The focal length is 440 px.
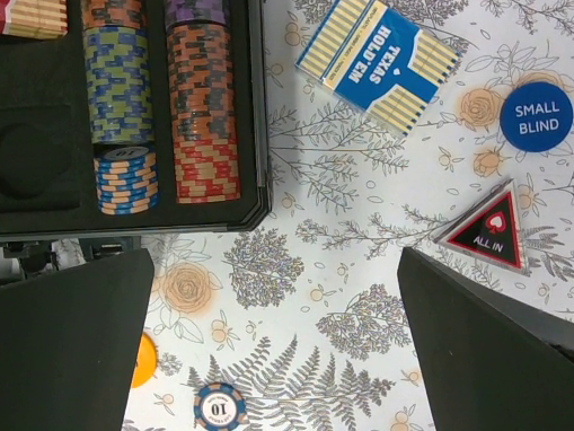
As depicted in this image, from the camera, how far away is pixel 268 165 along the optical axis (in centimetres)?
29.7

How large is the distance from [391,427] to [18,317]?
323mm

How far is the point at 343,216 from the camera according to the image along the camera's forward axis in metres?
0.325

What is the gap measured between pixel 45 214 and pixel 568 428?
0.294m

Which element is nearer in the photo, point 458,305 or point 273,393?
point 458,305

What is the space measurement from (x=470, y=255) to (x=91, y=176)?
263 mm

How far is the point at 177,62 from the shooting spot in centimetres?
25.5

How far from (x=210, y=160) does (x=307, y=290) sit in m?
0.130

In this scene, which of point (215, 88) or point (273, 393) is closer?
point (215, 88)

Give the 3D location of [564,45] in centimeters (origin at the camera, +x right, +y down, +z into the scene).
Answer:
(19.3, -11.8, 30.7)

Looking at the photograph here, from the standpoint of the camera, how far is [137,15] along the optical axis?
259 mm

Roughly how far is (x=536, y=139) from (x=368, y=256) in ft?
0.472

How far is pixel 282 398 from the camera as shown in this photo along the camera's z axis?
1.118ft

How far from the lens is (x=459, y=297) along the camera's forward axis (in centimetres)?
10.1

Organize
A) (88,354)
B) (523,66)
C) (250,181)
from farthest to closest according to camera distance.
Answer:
(523,66), (250,181), (88,354)

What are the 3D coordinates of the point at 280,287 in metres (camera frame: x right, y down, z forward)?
(-0.005, 0.054, 0.332)

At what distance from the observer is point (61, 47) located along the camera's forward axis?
10.64 inches

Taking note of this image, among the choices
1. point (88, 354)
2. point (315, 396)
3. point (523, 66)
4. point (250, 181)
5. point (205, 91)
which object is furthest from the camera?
point (315, 396)

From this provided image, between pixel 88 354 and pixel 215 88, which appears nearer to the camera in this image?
pixel 88 354

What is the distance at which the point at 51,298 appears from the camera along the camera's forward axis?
92mm

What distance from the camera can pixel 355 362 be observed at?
335 millimetres

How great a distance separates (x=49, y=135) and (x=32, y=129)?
0.013m

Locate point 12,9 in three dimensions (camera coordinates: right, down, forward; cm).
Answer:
(-16.0, -12.0, 25.1)
